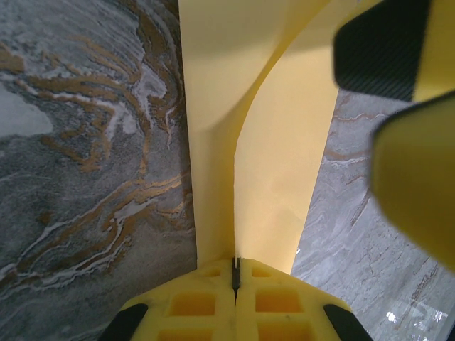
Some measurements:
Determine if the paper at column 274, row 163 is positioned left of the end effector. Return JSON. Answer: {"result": false}
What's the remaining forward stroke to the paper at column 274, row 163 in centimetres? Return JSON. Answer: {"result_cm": 2}
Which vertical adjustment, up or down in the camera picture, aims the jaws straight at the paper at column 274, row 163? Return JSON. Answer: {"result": "up"}
